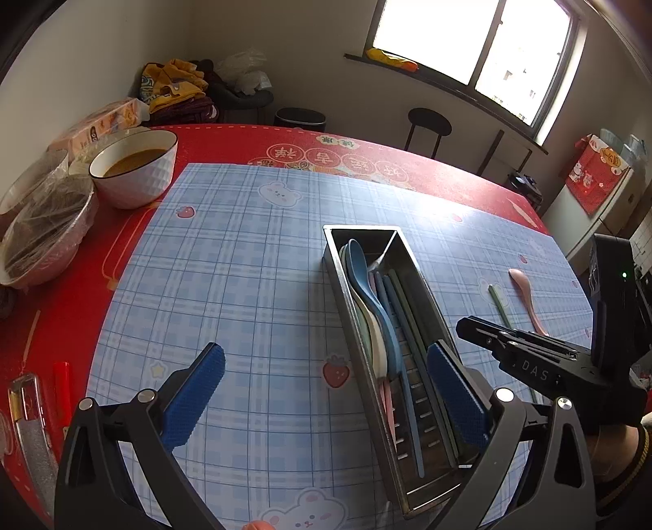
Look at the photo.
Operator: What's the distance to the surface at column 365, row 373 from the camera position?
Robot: 17.8 cm
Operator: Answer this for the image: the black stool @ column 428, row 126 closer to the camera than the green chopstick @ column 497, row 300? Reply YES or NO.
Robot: NO
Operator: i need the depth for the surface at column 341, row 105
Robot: 104.9 cm
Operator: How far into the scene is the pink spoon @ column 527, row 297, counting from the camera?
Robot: 31.7 cm
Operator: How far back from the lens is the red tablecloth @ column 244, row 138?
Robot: 45.4 cm
